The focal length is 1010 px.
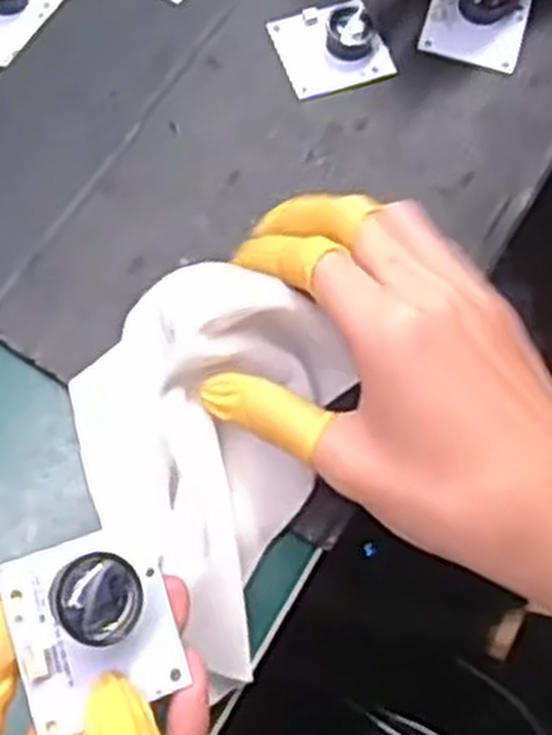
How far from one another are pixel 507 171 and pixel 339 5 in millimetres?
106

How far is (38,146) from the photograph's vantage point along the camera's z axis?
421mm

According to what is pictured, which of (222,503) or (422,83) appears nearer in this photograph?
(222,503)

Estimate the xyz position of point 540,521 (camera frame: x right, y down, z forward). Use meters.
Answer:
(0.079, 0.045, 0.321)

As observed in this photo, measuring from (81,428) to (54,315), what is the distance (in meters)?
0.049

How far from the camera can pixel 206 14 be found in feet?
1.495

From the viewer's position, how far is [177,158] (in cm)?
42.9

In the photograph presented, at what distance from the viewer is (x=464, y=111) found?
17.76 inches

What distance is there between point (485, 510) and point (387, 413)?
1.62 inches

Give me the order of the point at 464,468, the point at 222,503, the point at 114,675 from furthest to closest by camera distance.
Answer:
the point at 222,503
the point at 464,468
the point at 114,675

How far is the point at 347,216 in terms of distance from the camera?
0.356 metres

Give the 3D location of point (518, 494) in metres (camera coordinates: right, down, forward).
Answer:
(0.072, 0.037, 0.320)

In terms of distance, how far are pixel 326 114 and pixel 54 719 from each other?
280 millimetres

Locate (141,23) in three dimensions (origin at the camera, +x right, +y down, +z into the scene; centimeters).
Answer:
(-6.2, -15.9, 44.9)

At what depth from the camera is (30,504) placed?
37.5 centimetres

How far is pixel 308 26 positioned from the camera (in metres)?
0.452

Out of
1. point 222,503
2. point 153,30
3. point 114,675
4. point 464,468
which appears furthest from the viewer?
point 153,30

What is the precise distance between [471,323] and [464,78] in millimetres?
168

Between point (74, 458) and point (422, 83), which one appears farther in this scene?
point (422, 83)

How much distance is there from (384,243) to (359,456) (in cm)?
7.3

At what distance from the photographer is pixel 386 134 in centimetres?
44.2

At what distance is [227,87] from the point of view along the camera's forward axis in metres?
0.444
